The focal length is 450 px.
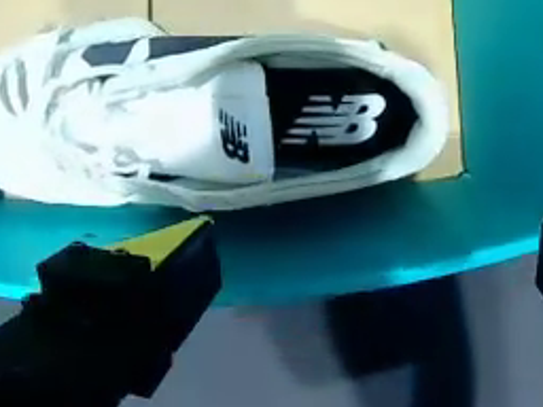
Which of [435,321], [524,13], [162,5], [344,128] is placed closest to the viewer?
[524,13]

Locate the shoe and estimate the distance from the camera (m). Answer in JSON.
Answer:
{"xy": [202, 124], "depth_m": 0.200}

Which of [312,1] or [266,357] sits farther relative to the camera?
[266,357]

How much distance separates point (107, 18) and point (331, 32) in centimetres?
15.5

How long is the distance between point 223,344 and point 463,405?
0.233 meters

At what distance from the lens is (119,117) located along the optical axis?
0.676 feet

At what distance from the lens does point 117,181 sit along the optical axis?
0.211m

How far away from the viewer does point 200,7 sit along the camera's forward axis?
10.72 inches

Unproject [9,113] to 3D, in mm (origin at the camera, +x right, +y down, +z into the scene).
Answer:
(-149, -37, 220)

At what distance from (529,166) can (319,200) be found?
13.1 cm

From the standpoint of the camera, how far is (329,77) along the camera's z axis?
0.794 feet

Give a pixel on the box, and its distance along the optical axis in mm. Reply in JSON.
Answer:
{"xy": [539, 1], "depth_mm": 176}

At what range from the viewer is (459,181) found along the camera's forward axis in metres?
0.294

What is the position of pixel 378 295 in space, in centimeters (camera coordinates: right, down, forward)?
(7.9, 7.4, 34.1)

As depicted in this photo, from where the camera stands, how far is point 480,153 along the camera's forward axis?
0.281 metres

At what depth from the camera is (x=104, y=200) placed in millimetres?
260

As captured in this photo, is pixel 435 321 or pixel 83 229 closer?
pixel 83 229

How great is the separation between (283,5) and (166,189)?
0.503ft

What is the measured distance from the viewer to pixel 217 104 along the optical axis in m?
0.197
